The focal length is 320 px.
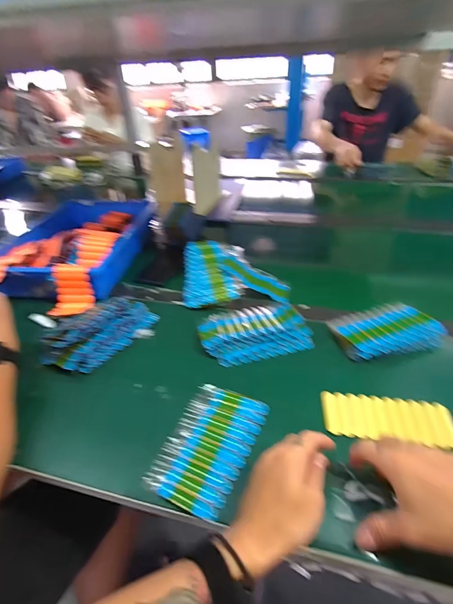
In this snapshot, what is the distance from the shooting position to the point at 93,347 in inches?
20.17

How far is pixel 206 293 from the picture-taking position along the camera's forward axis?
614mm

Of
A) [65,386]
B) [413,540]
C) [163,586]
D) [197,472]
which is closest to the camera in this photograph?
[163,586]

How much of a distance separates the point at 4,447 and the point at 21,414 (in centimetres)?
5.6

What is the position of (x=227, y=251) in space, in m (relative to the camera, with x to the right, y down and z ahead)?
(0.002, -0.112, 0.703)

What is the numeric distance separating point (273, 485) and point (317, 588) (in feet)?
2.458

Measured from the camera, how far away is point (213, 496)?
34.0 cm

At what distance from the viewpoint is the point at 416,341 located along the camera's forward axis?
495 mm

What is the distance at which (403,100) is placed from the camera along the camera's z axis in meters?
1.642

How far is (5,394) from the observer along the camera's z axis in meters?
0.407

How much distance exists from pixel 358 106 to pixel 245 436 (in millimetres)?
1907

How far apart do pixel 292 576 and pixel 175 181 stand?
1.231 metres

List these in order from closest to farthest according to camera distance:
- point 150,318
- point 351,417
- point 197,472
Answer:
1. point 197,472
2. point 351,417
3. point 150,318

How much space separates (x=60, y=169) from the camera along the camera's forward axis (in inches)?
60.21

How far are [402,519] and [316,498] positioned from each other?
0.074 m

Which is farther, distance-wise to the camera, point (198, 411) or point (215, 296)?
point (215, 296)

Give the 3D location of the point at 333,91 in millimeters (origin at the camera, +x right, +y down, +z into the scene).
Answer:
(563, -1113, 1683)

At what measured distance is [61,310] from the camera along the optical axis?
0.600 meters

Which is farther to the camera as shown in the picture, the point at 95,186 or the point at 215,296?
the point at 95,186

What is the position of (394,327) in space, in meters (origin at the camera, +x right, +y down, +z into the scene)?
(0.270, 0.041, 0.512)

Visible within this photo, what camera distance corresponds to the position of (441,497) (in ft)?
0.851

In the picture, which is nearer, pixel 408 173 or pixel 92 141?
pixel 408 173

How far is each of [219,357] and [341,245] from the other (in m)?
1.797
